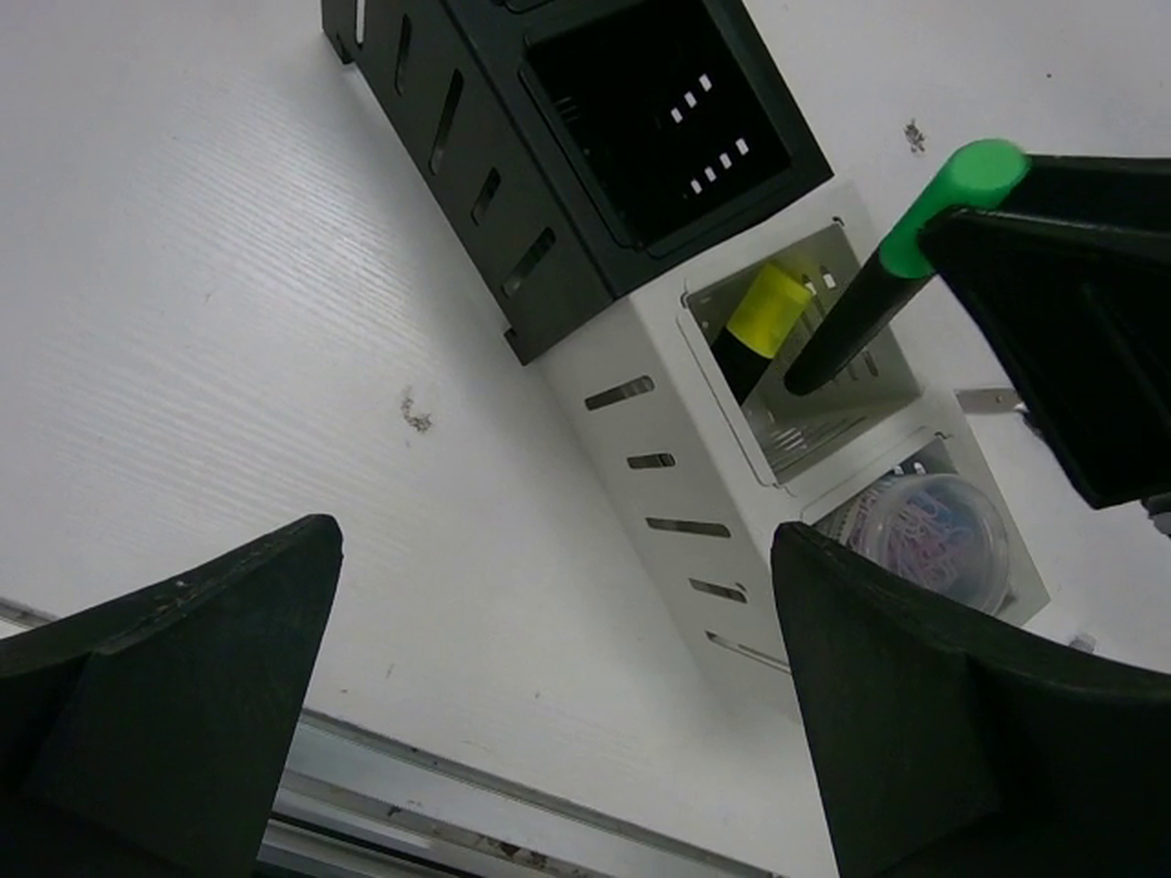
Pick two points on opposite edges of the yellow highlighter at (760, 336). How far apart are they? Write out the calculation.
Real span: about 2.4 cm
Endpoints: (732, 318), (779, 348)
Span in the image = sqrt((779 - 732)^2 + (348 - 318)^2) = 56 px
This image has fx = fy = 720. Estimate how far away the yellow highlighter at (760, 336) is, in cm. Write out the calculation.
Depth = focal length * real span / span in the image = 720 * 2.4 / 56 = 30.9 cm
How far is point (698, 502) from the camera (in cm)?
27.1
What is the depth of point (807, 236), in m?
0.26
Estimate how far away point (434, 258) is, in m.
0.35
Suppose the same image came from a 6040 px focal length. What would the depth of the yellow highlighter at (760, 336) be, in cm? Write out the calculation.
Depth = focal length * real span / span in the image = 6040 * 2.4 / 56 = 258.9 cm
